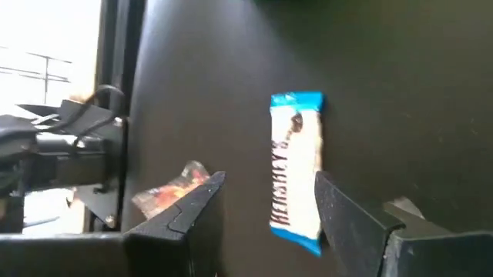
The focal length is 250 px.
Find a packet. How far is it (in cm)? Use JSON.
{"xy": [295, 106], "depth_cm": 15.4}
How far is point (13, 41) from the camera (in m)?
2.307
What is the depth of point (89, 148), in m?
0.266
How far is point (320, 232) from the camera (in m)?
0.148
